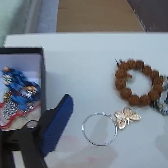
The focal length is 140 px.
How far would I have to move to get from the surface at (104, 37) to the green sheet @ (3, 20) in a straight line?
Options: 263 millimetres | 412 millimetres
263 millimetres

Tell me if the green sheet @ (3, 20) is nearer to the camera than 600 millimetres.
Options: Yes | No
Yes

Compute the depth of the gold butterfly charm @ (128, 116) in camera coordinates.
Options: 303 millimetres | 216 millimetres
216 millimetres

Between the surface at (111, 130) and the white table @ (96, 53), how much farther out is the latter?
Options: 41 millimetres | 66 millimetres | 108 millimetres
66 millimetres

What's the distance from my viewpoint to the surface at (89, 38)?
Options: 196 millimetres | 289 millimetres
289 millimetres

